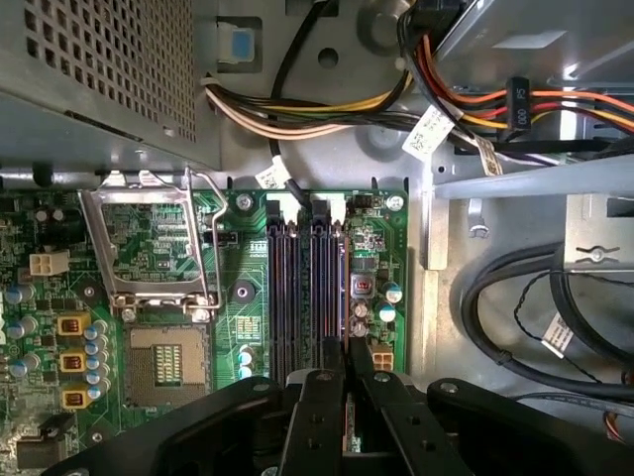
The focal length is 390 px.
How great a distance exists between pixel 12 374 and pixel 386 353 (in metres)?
0.183

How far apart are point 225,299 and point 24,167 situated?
0.112 metres

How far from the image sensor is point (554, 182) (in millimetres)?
95

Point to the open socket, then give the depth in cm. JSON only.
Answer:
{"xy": [162, 361], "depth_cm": 19.3}

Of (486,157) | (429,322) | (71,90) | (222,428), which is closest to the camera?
(71,90)

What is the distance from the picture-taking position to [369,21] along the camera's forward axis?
0.190 metres

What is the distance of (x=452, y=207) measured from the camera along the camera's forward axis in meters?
0.202

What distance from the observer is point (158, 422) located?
90 millimetres

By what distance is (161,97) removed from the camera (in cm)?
11.9

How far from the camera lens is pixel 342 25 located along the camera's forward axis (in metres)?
0.190

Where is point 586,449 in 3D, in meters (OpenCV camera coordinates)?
(0.054, 0.042, 0.078)

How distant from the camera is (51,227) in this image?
182 mm

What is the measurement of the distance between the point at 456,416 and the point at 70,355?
0.175 metres

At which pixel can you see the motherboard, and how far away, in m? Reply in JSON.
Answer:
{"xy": [238, 297], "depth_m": 0.191}

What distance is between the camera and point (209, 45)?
176 millimetres

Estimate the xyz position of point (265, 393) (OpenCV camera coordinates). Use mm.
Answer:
(-14, 41, 106)

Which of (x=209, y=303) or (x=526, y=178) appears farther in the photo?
(x=209, y=303)

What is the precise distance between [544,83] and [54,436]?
28.7 cm
